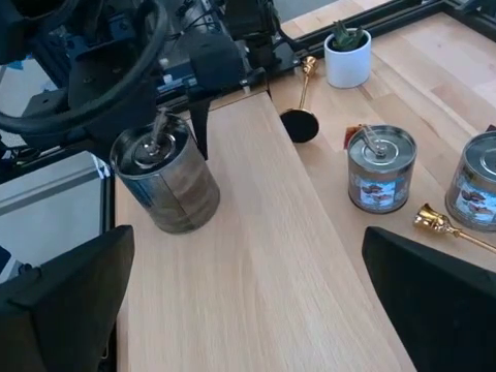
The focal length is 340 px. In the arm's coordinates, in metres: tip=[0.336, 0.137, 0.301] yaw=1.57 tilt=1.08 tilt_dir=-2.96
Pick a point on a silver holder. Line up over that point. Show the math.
Silver holder: pixel (167, 180)
Spot straight below the gripper: (313, 358)
Error right in the image ≈ -0.089 m
Error up in the image ≈ 0.124 m
Image right, in the arm's axes = (cos(yaw), sin(yaw)) = (cos(1.57), sin(1.57)) = (0.001, 1.000)
Image up, in the arm's axes = (-sin(yaw), cos(yaw)) = (-1.000, 0.001)
Move = error right * image right + error up * image up = -0.089 * (0.001, 1.000) + 0.124 * (-1.000, 0.001) = (-0.124, -0.089) m
New position = tip + move = (0.336, 0.137) + (-0.124, -0.089) = (0.212, 0.048) m
Distance to move = sqrt((-0.124)^2 + (-0.089)^2) = 0.153 m
Lined up already (within 0.02 m)? 0.153 >= 0.02, so no
